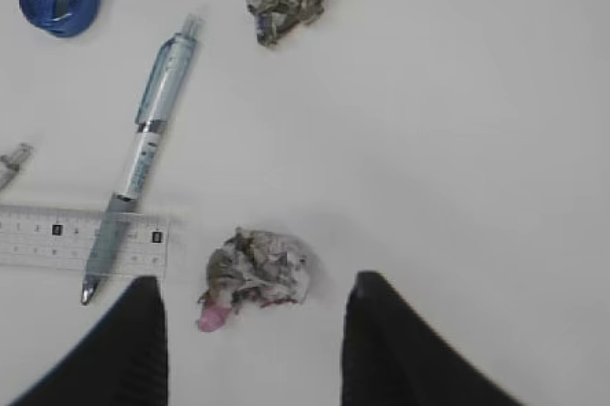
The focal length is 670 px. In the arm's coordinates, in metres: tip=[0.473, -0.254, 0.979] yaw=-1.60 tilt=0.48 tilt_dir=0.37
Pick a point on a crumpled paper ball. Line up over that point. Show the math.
Crumpled paper ball: pixel (257, 264)
Spot straight below the gripper: (326, 210)
Gap right in the image: about -0.029 m
Gap up in the image: about -0.023 m
Image right, in the arm's axes = (cos(yaw), sin(yaw)) = (cos(-1.60), sin(-1.60)) = (-0.029, -1.000)
Image up, in the arm's axes = (-sin(yaw), cos(yaw)) = (1.000, -0.029)
Move = gap right * image right + gap up * image up = -0.029 * (-0.029, -1.000) + (-0.023) * (1.000, -0.029) = (-0.022, 0.030) m
Goal = tip + move = (0.473, -0.254) + (-0.022, 0.030) = (0.451, -0.224) m
Distance to move = sqrt((-0.022)^2 + 0.030^2) = 0.037 m
Lined up before moving (within 0.02 m)? 0.037 >= 0.02, so no
